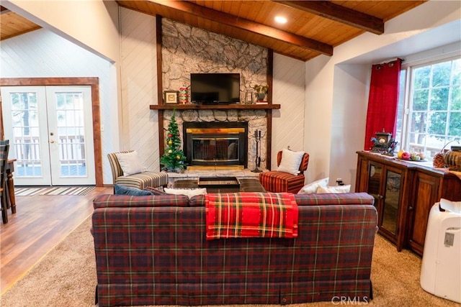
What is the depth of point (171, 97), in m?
5.531
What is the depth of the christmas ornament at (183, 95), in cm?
556.6
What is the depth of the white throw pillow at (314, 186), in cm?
245.3
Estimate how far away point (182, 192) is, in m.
2.361
